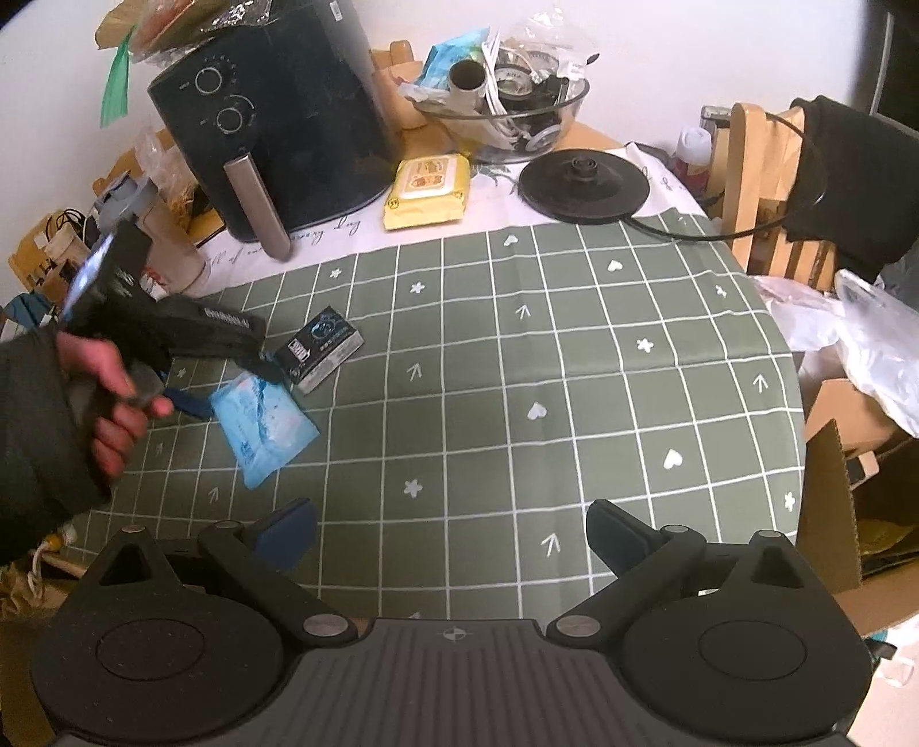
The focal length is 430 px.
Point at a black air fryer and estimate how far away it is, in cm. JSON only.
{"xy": [277, 116], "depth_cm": 35.6}
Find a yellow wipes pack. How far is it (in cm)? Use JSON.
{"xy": [427, 193], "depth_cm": 43.2}
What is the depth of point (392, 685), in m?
0.04
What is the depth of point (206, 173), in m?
0.41
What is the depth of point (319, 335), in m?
0.37
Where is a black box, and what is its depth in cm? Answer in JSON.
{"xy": [322, 348], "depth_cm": 36.3}
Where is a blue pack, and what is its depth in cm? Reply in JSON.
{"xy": [265, 426], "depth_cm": 34.6}
